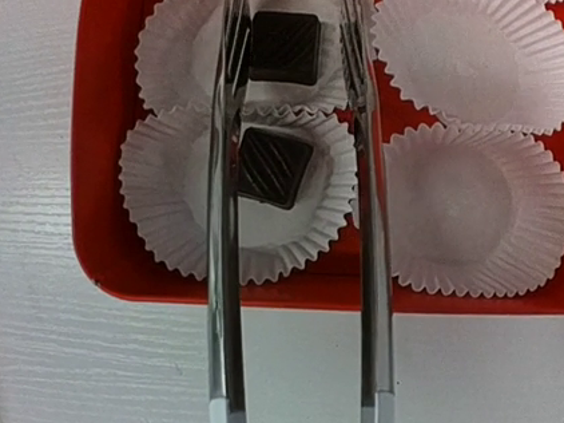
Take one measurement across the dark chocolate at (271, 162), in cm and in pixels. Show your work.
Physical size ≈ 2.6 cm
Edges: (259, 201), (281, 134)
Apparent size = √((281 − 259)² + (201 − 134)²) = 71 px
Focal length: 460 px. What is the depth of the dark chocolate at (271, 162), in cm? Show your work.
Depth = focal length × physical size ÷ apparent size = 460 × 2.6 ÷ 71 = 16.8 cm
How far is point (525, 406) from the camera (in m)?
0.20
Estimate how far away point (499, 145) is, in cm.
15.7
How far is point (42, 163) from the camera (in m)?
0.17
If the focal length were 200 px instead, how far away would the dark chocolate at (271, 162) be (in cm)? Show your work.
Depth = focal length × physical size ÷ apparent size = 200 × 2.6 ÷ 71 = 7.3 cm
